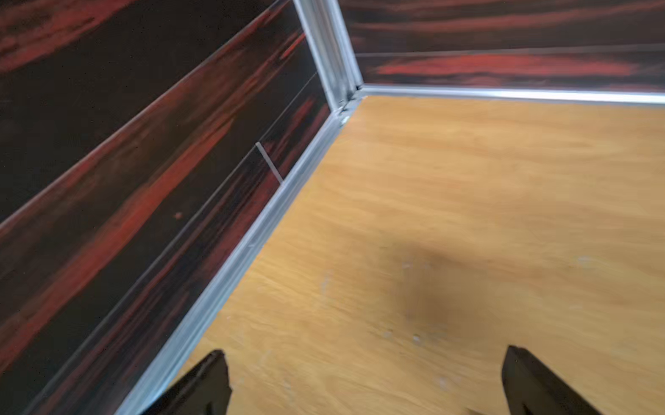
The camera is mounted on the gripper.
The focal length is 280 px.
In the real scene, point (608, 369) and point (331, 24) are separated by 18.6 inches, point to point.
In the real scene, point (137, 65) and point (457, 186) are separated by 12.9 inches, point to point.
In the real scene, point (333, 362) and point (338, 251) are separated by 3.9 inches, point to point.
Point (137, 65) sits 10.6 inches from the camera.
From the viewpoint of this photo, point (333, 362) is 9.4 inches away.
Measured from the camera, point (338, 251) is 11.9 inches away.
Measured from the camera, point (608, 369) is 6.9 inches away.
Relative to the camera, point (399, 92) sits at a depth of 16.9 inches.
